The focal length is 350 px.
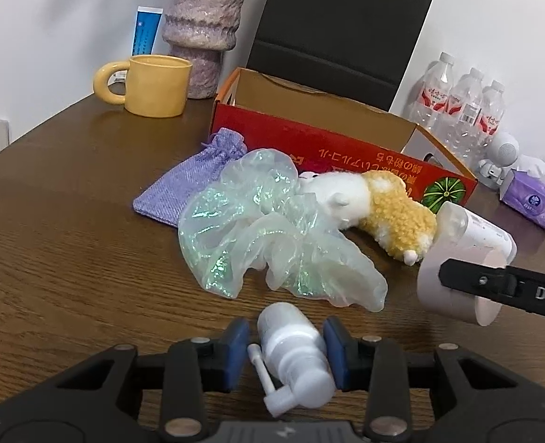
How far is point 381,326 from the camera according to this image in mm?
235

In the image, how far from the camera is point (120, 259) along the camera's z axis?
0.746ft

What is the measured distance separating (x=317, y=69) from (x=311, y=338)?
1.631 ft

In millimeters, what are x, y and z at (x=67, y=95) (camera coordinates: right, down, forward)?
(-465, -288, 660)

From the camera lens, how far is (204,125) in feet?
1.58

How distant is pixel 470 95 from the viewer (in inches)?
24.05

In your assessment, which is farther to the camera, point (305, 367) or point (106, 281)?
point (106, 281)

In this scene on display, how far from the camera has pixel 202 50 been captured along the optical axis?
526mm

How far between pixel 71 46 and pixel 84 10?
0.09 metres

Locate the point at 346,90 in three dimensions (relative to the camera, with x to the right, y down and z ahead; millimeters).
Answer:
(121, -219, 547)

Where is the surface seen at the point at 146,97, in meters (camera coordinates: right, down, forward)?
(-0.173, -0.170, 0.439)

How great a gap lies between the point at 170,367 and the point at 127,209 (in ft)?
0.72

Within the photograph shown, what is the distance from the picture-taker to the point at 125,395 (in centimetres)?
7.3

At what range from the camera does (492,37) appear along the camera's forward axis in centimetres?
56.8

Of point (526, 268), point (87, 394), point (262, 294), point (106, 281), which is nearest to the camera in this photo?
point (87, 394)

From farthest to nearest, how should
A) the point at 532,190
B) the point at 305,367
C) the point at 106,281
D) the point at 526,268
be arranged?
the point at 532,190, the point at 526,268, the point at 106,281, the point at 305,367

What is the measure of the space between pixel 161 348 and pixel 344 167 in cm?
27.7

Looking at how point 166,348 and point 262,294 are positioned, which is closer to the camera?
point 166,348

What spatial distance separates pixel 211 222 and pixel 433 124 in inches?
23.72

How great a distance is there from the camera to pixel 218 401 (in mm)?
160

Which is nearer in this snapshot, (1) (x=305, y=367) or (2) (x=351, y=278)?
(1) (x=305, y=367)

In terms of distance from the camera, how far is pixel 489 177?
702 mm

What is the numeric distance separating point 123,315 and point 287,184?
0.15 metres
